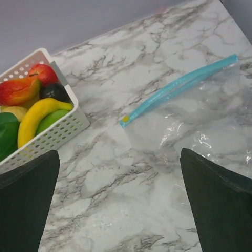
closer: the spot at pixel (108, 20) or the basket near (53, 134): the basket near (53, 134)
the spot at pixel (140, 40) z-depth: 51.8 centimeters
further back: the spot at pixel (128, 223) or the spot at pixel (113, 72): the spot at pixel (113, 72)
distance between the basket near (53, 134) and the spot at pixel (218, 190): 35.9 centimeters
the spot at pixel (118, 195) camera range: 38.1 centimeters
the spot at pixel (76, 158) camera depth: 43.3 centimeters
